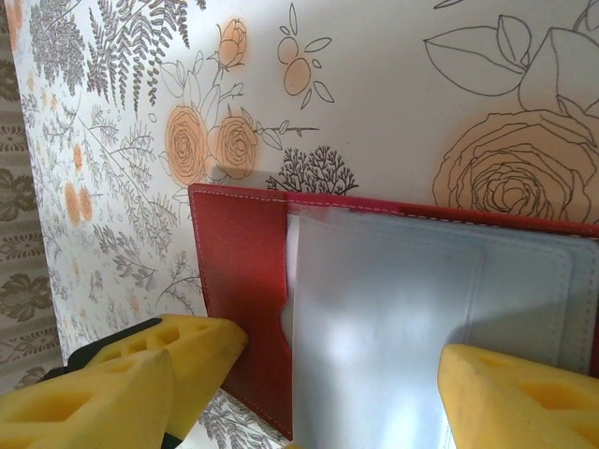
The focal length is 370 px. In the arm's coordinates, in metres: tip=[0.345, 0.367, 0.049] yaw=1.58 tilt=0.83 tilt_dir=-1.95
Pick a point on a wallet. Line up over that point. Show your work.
Wallet: at (379, 282)
Where the gripper would land: (367, 329)
Gap right in the image ≈ 0.004 m
Gap up in the image ≈ 0.015 m
Image right, in the arm's axes = (cos(yaw), sin(yaw)) = (cos(1.58), sin(1.58)) = (-0.009, 1.000)
Image up, in the arm's axes = (-sin(yaw), cos(yaw)) = (-1.000, -0.009)
Move = gap right · image right + gap up · image up = 0.004 · (-0.009, 1.000) + 0.015 · (-1.000, -0.009) = (-0.015, 0.004) m
New position = tip + move = (0.345, 0.367) + (-0.015, 0.004) = (0.330, 0.371) m
Distance to move = √((-0.015)² + 0.004²) = 0.016 m
Lined up to begin with (within 0.02 m)? 0.016 < 0.02, so yes
